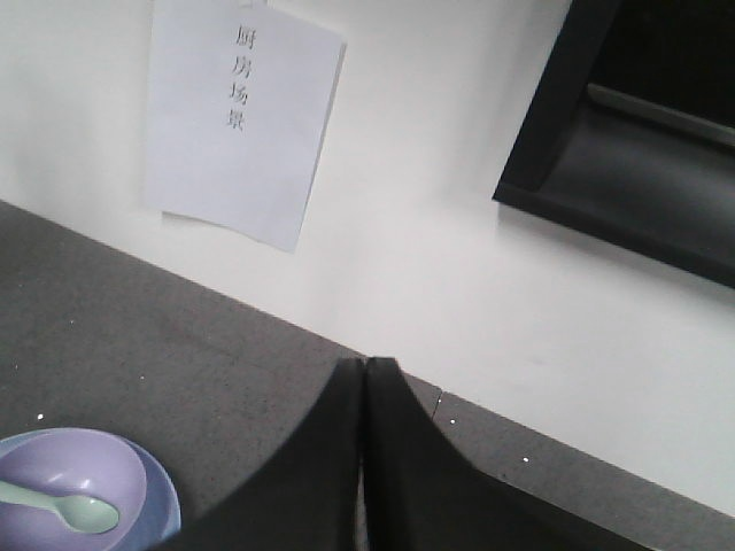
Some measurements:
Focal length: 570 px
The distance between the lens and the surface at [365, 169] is 64cm.
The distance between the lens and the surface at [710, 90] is 44cm.
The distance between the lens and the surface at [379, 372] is 11cm.
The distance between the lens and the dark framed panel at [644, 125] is 49cm.
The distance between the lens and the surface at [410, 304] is 70cm.
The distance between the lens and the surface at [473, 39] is 54cm.
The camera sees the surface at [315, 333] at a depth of 77cm.
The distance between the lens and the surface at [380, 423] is 9cm.
